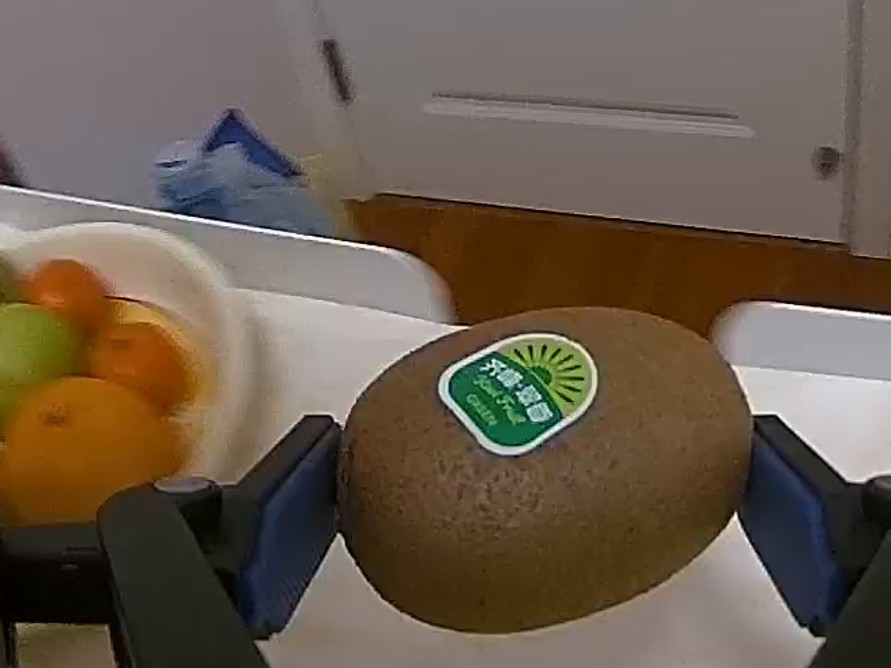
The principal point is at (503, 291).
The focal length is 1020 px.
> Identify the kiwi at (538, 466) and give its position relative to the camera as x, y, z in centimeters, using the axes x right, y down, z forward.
(0.1, 3.2, 11.6)
